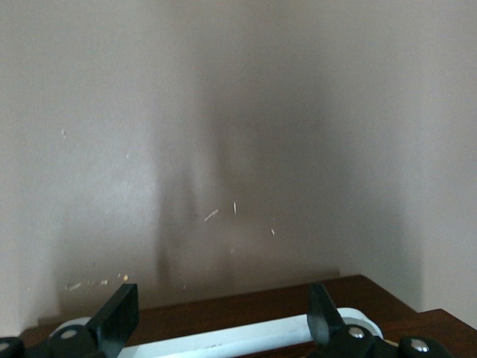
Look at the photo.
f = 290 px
in-plane offset from the gripper axis to the white bar at (246, 340) (centimetres; positive means right and down): 1, 3
the white bar at (246, 340) z distance from camera (centimetres): 17
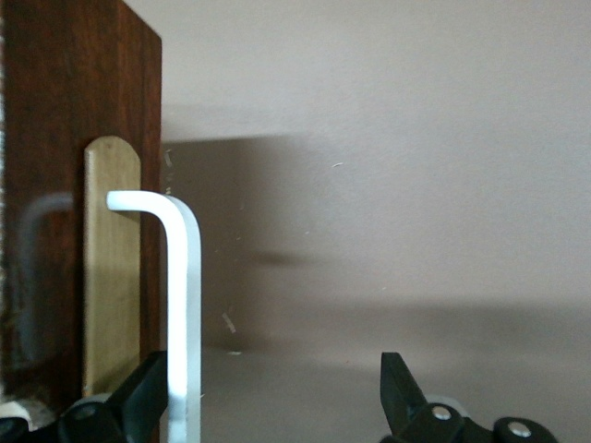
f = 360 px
in-plane offset from the gripper axis to the handle at (181, 305) (centimetres; count right and down as positive): -3, -4
the handle at (181, 305) z distance from camera (centimetres): 13
